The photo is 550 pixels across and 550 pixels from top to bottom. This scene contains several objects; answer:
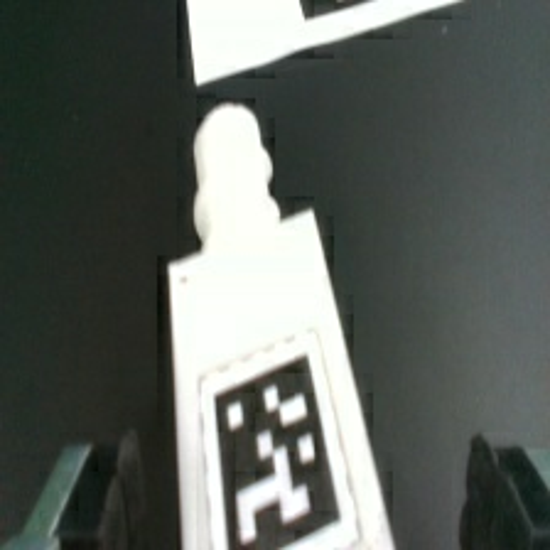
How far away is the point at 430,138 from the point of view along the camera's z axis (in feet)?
0.49

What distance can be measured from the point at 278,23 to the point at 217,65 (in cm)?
3.2

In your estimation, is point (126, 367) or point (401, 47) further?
point (401, 47)

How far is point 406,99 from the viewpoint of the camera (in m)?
0.16

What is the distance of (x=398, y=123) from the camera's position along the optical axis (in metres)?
0.15

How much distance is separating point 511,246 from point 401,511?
67 mm

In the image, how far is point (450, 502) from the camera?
0.10 metres

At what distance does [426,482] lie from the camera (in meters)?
0.10

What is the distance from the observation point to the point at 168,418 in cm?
11.4

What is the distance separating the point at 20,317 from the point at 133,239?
0.126ft

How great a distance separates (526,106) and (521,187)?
2.7 centimetres

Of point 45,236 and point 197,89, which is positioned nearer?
point 45,236

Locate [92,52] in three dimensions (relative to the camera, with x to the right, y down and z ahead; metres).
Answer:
(-0.087, -0.057, 0.180)

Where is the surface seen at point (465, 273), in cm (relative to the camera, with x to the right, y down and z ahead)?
(6.1, 0.1, 12.8)

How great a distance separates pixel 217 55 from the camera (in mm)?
176

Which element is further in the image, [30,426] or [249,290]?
[30,426]

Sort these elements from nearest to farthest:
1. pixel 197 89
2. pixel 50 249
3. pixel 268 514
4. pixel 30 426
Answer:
pixel 268 514 < pixel 30 426 < pixel 50 249 < pixel 197 89

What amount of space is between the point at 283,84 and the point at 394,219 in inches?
2.34

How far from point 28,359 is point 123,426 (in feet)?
0.12

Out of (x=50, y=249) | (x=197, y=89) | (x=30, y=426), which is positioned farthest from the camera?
(x=197, y=89)

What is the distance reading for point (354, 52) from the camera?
0.17 metres

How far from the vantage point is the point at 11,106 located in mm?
169

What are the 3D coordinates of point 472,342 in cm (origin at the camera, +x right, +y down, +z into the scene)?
(5.9, 1.2, 11.9)
